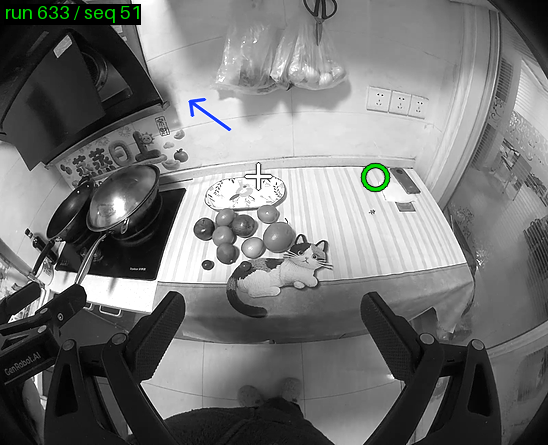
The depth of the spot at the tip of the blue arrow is 0.58 m.
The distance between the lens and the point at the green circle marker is 0.75 m.
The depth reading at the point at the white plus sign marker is 0.80 m.
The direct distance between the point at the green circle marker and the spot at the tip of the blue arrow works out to 0.74 m.
